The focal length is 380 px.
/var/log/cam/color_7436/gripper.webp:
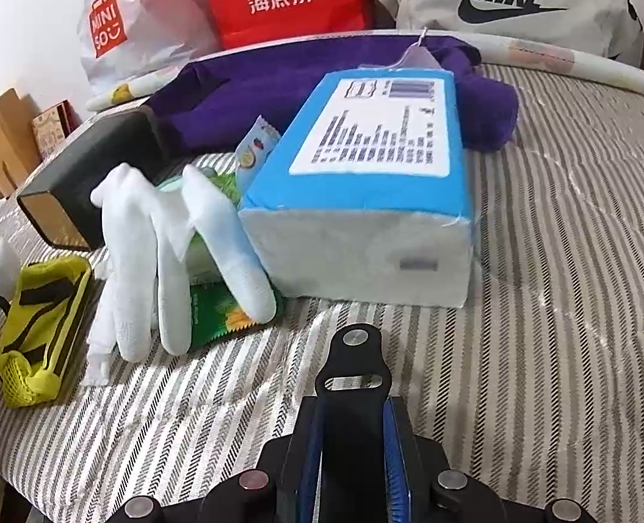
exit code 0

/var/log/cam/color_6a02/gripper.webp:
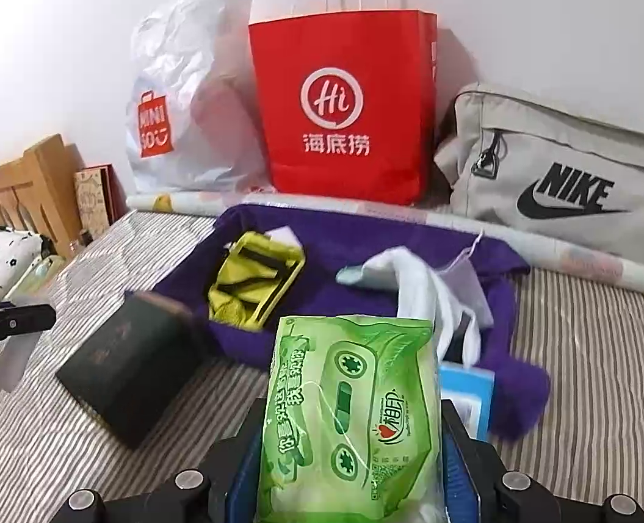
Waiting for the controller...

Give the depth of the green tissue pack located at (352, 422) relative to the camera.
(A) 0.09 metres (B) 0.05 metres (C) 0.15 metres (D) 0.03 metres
A

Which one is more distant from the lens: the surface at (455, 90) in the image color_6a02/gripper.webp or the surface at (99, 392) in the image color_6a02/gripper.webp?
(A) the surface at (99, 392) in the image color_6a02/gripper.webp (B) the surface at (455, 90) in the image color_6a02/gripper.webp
B

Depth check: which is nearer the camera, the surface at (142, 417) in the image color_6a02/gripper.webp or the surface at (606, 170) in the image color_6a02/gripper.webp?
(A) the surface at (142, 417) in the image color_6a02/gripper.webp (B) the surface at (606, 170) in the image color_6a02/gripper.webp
A

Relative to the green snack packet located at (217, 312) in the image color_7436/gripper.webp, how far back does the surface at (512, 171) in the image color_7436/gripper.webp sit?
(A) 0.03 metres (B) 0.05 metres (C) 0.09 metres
B

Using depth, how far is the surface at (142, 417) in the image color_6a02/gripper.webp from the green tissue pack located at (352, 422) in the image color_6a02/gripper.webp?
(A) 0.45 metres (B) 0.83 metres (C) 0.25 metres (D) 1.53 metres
C

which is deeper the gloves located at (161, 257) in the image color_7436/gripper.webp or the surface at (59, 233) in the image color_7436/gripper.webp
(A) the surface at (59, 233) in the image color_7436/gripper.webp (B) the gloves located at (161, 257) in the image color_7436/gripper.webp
A

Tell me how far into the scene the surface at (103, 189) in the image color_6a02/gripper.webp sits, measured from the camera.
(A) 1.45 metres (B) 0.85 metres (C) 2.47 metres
B

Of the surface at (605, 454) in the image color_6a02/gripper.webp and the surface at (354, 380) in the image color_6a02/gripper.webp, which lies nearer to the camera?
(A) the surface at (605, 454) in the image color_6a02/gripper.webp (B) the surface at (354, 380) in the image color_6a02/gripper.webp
B

